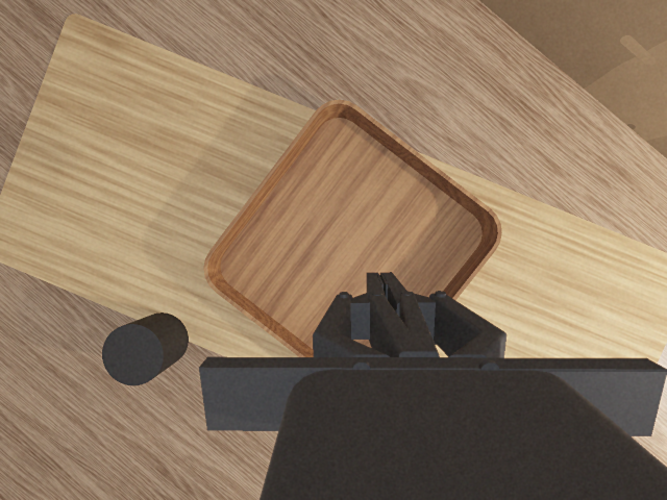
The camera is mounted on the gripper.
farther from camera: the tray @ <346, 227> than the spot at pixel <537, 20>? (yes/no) no
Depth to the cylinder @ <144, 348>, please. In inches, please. 9.7 in
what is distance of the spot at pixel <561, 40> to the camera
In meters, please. 0.467 m
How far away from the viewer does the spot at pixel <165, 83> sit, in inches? 11.1 in
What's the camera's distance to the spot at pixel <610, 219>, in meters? 0.276 m
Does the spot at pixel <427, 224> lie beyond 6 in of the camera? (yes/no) yes
